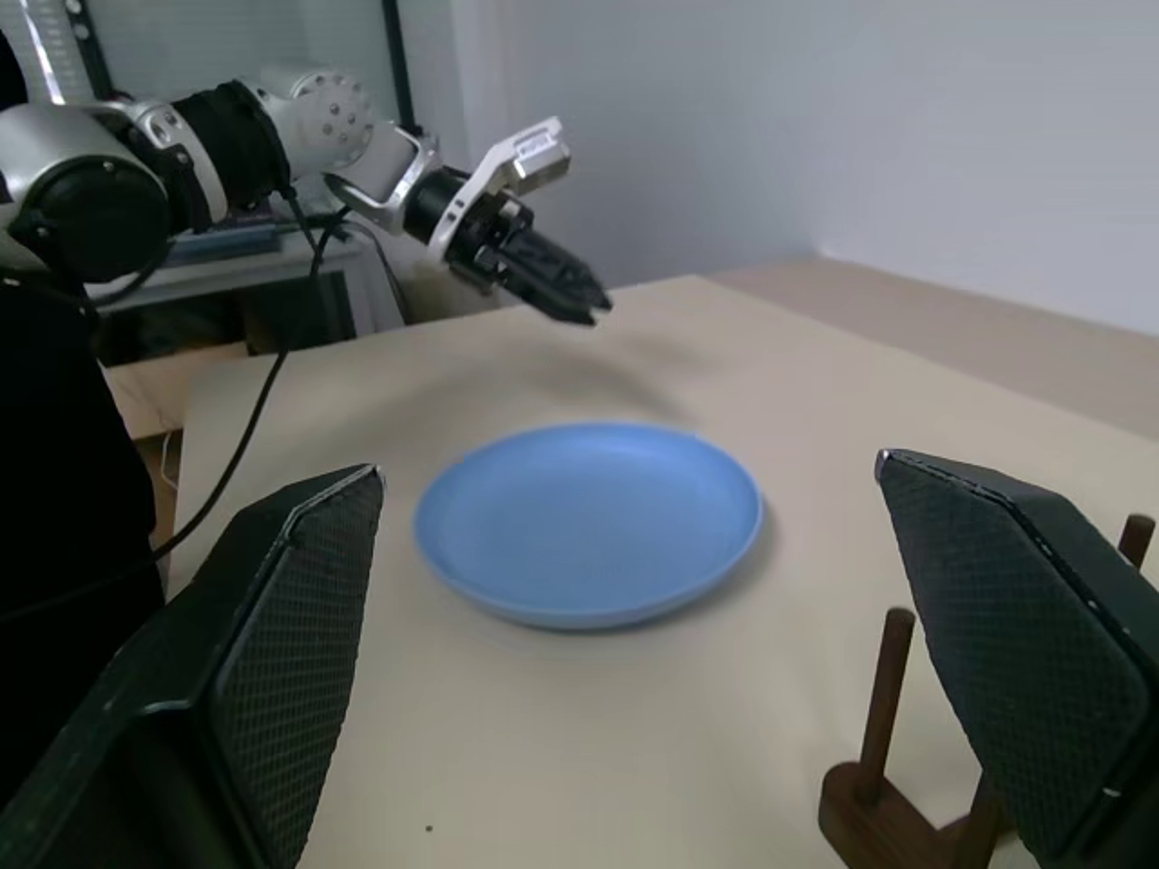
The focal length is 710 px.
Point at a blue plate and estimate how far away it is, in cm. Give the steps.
Location: (602, 524)
Edge pixels: (415, 526), (759, 526)
Apparent size = 759 - 415 = 344 px
Actual size ≈ 18.3 cm
Distance from the camera = focal length × actual size / apparent size = 710 × 18.3 / 344 = 37.8 cm
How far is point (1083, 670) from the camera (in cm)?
6.2
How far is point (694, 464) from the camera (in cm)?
43.2
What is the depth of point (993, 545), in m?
0.075
